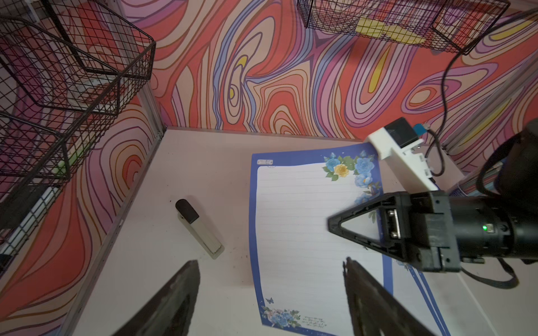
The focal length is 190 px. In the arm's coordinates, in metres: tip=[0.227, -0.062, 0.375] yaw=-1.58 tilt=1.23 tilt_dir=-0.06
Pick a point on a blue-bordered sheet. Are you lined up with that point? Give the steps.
Blue-bordered sheet: at (305, 184)
Going straight down, the gripper lands at: (240, 330)
Error right in the picture ~ 0.055 m
Error up in the picture ~ 0.113 m
Picture right, in the arm's axes = (cos(yaw), sin(yaw)) = (cos(-1.58), sin(-1.58)) = (-0.009, -1.000)
Picture up, in the arm's axes = (-sin(yaw), cos(yaw)) = (1.000, -0.009)
Move = error right * picture right + error up * picture up = 0.055 * (-0.009, -1.000) + 0.113 * (1.000, -0.009) = (0.113, -0.056) m
New position = tip + move = (0.227, -0.062) + (0.113, -0.056) = (0.340, -0.118) m
Distance to move = sqrt(0.113**2 + (-0.056)**2) = 0.126 m
Lined up (within 0.02 m)? 0.126 >= 0.02, so no
